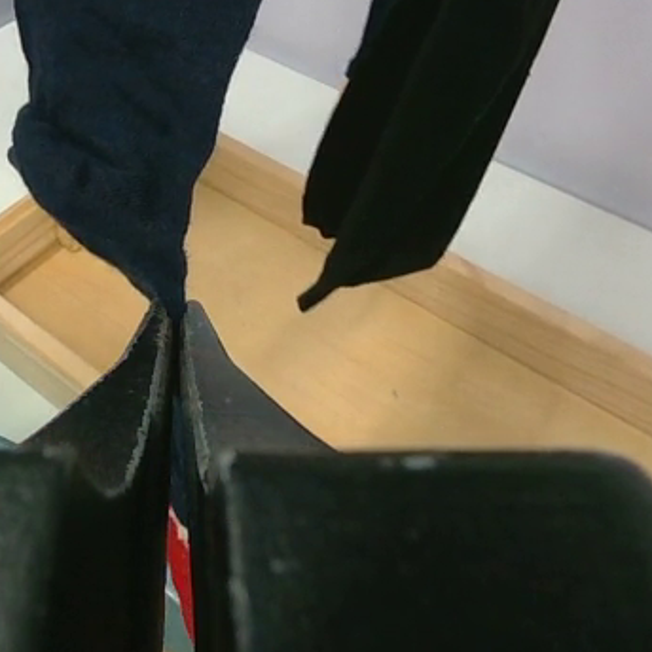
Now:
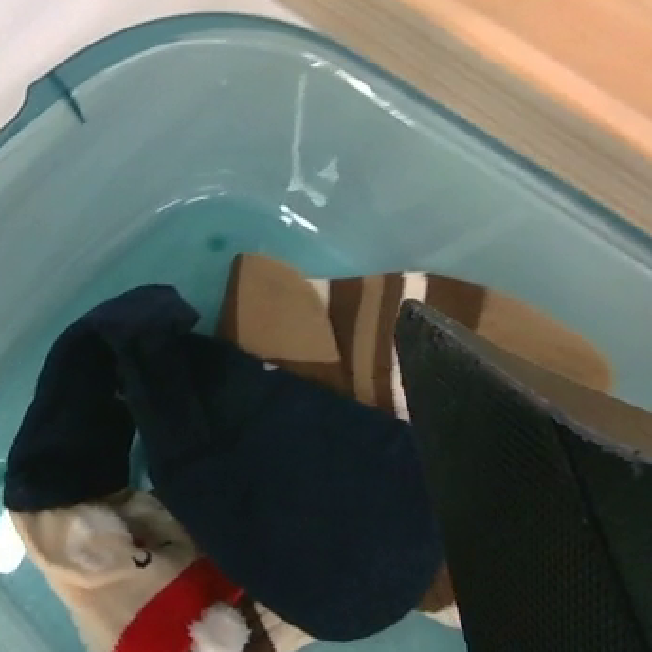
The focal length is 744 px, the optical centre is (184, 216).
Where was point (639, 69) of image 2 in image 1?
hidden
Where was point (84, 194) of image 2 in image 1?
out of view
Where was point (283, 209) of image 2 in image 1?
hidden
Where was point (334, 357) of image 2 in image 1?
out of view
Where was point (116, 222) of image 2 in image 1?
out of view
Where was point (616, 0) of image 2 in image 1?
[278, 384]
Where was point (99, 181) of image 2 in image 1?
out of view
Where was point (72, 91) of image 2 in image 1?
out of view
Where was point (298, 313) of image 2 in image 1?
out of view
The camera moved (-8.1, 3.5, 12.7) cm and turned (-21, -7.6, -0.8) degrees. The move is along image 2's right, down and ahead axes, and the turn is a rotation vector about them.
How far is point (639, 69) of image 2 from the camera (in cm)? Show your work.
Same point in image 1: hidden, so can't triangulate
Estimated depth ≈ 33.5 cm
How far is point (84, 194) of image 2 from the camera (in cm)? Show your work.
Same point in image 1: out of view, so can't triangulate
Estimated depth ≈ 29.0 cm
